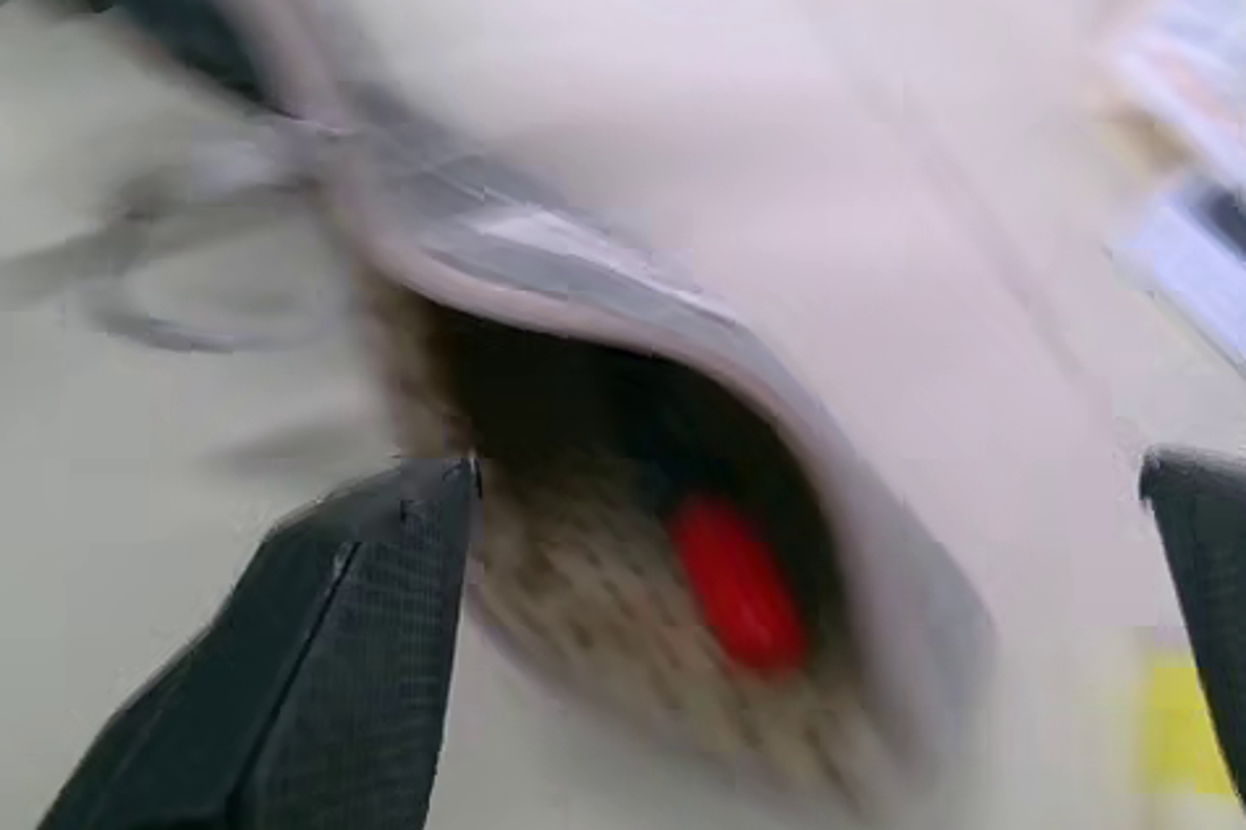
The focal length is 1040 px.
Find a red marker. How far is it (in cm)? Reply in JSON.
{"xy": [736, 587], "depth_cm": 20.1}
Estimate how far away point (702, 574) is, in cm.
20.3
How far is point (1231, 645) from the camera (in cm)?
8.7
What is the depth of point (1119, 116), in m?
0.427
